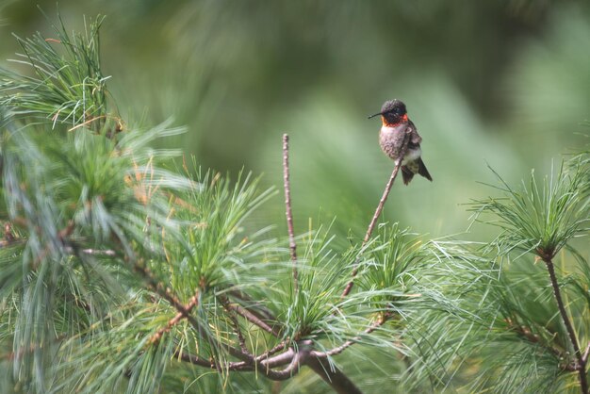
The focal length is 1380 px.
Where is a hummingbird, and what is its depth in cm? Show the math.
Location: (398, 139)
Opposite edges: (385, 101), (431, 181)
Size in pixels = sqrt((431 - 385)**2 + (181 - 101)**2) = 92 px
Actual size ~ 8.0 cm
Depth = focal length * actual size / size in pixels = 1380 * 8.0 / 92 = 120.0 cm
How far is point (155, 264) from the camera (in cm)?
99.7
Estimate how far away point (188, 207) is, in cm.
104.8
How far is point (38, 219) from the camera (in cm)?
92.0
